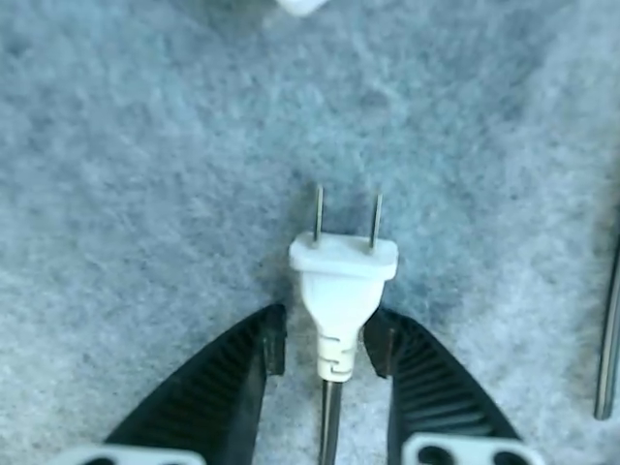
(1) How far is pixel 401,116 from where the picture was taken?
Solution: about 108 mm
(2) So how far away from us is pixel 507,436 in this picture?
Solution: about 84 mm
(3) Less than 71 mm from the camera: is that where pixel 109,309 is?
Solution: no
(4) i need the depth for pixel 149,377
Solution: about 138 mm
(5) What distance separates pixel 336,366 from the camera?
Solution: about 123 mm
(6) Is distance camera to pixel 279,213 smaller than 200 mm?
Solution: yes
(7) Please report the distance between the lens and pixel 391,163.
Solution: about 113 mm
